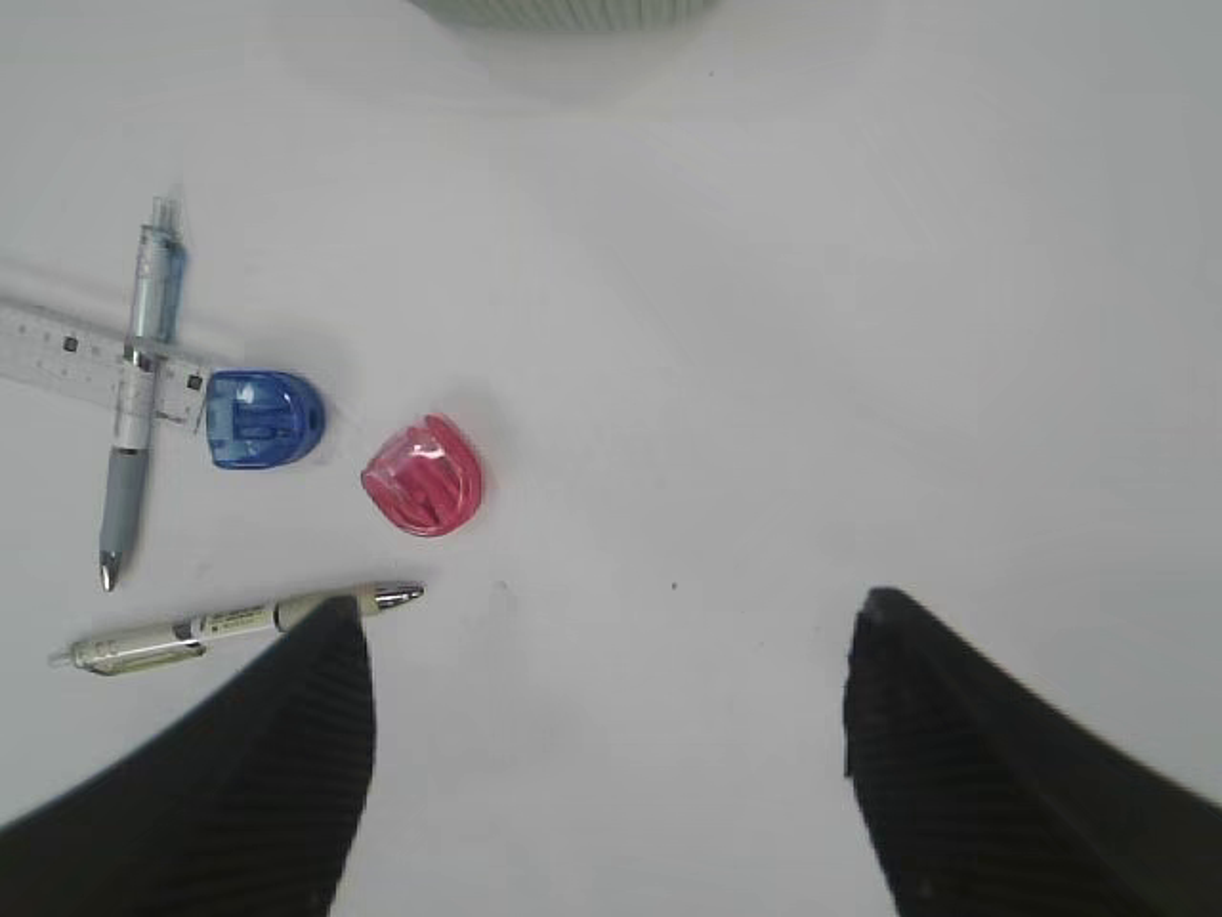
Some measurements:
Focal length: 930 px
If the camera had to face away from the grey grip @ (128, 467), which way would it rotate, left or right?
right
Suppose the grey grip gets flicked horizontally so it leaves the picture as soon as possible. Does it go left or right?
left
